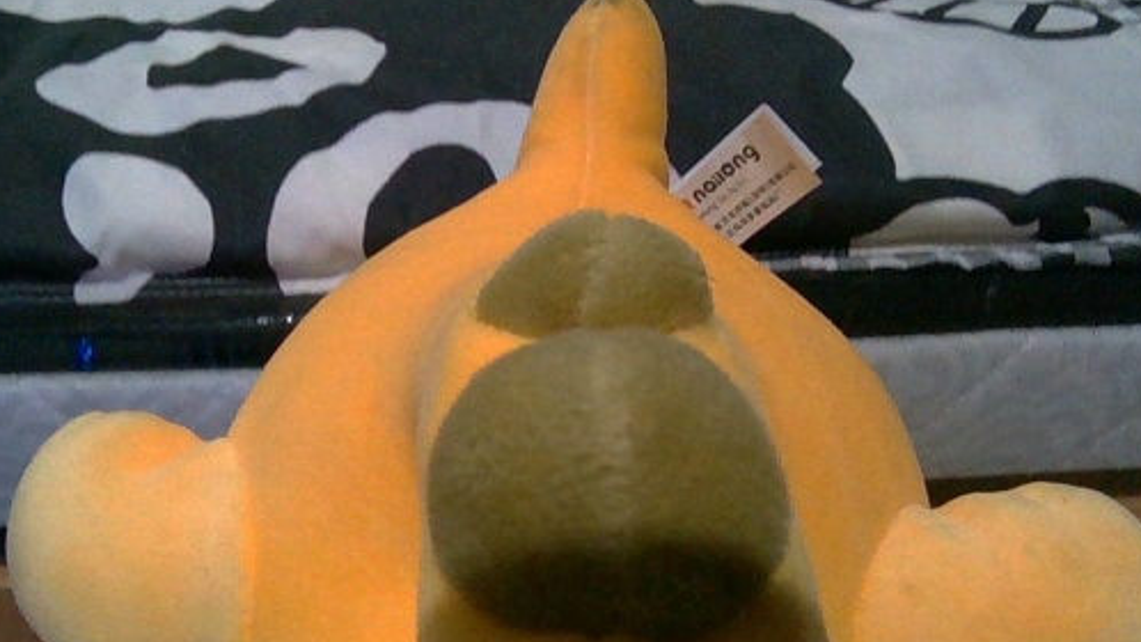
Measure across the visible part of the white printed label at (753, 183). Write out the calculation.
True span ≈ 2.0 cm
Opposite edges: (719, 145), (780, 212)
Span in the image = √((780 − 719)² + (212 − 145)²) = 91 px
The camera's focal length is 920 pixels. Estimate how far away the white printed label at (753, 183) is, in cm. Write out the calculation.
Depth = focal length × true span ÷ span in the image = 920 × 2.0 ÷ 91 = 20.2 cm
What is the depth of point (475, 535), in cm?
6.3
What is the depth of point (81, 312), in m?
0.256
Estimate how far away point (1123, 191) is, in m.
0.266
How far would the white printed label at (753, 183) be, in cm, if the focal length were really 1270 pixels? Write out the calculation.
Depth = focal length × true span ÷ span in the image = 1270 × 2.0 ÷ 91 = 27.9 cm
